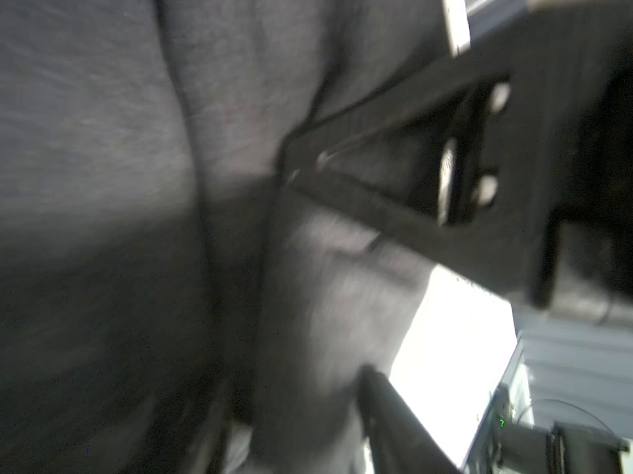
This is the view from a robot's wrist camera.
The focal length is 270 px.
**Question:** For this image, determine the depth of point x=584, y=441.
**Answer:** I'd say 33.9 cm.

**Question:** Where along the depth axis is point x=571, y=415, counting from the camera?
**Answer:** It's roughly 58.7 cm from the lens.

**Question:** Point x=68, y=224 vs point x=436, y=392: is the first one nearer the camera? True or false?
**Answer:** true

